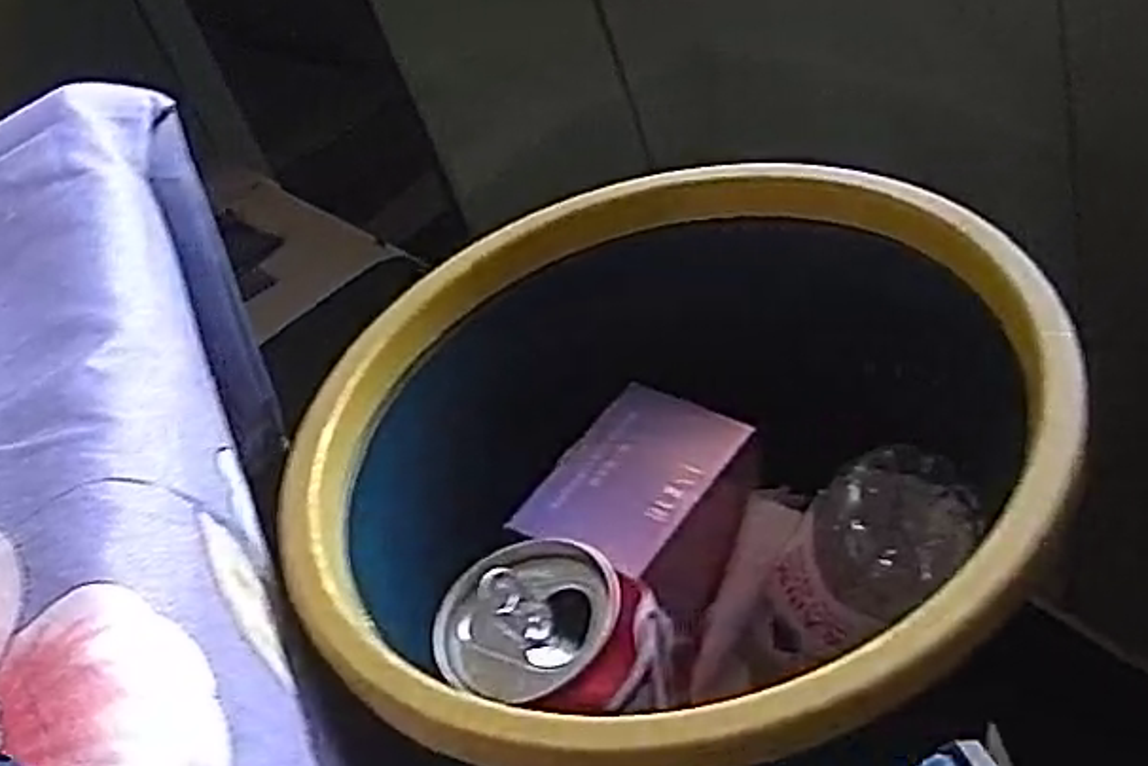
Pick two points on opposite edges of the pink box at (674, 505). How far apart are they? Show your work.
Real span ≈ 6.4 cm
Edge pixels: (573, 446), (733, 539)
Span in the image = √((733 − 573)² + (539 − 446)²) = 185 px
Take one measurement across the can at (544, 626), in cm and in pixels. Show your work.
Real span ≈ 6.6 cm
Edge pixels: (436, 626), (671, 626)
Span in the image = 671 − 436 = 235 px
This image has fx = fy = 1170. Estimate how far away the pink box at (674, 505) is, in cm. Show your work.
Depth = focal length × real span / span in the image = 1170 × 6.4 / 185 = 40.5 cm
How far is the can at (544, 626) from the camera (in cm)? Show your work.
Depth = focal length × real span / span in the image = 1170 × 6.6 / 235 = 32.9 cm
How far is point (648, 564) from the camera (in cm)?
36.7
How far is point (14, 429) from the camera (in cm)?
34.6
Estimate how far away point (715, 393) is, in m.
0.42
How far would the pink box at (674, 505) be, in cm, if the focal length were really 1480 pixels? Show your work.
Depth = focal length × real span / span in the image = 1480 × 6.4 / 185 = 51.2 cm
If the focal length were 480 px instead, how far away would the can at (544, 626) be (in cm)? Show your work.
Depth = focal length × real span / span in the image = 480 × 6.6 / 235 = 13.5 cm
